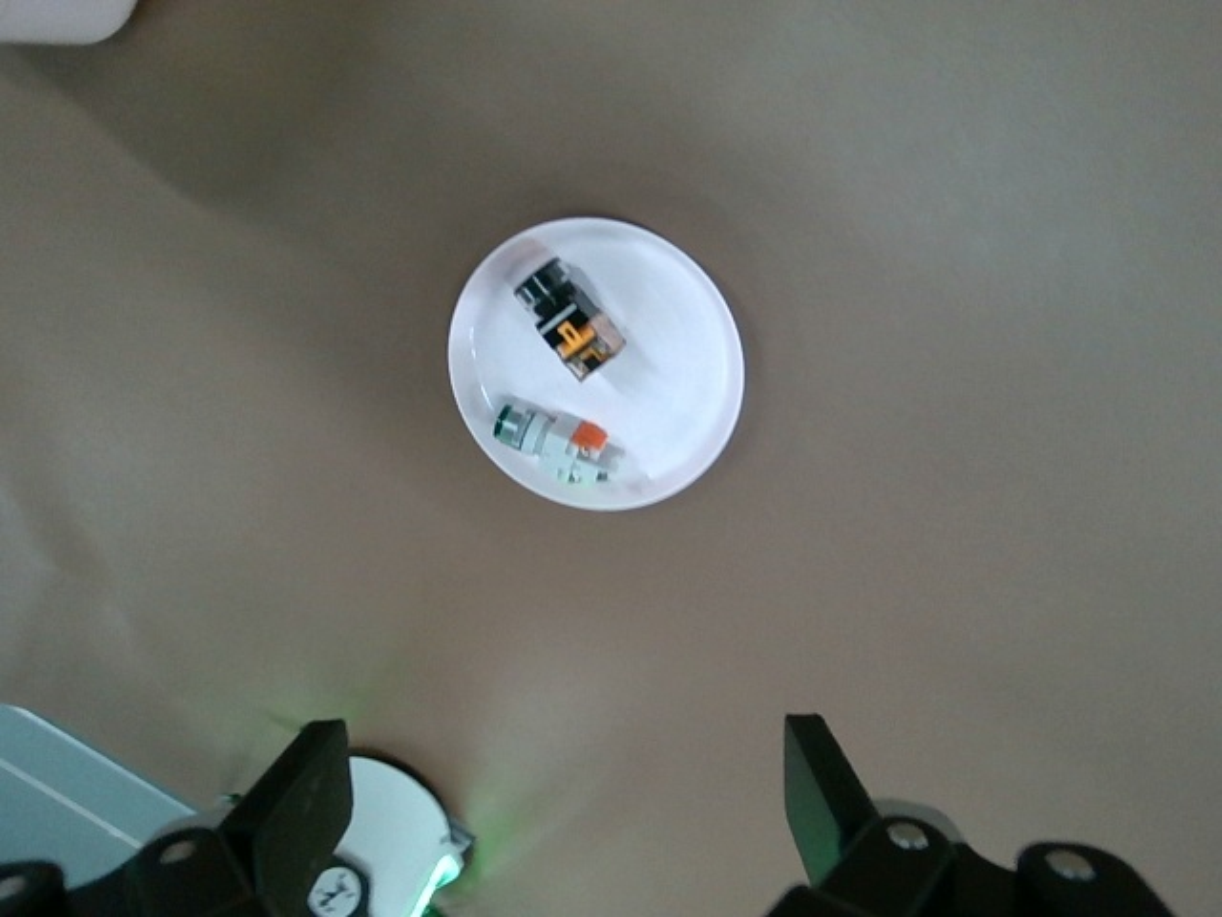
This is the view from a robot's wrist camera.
The white dish at 669,396 is roughly 181 mm across.
The white dish at 669,396 has a depth from the camera of 459 mm.
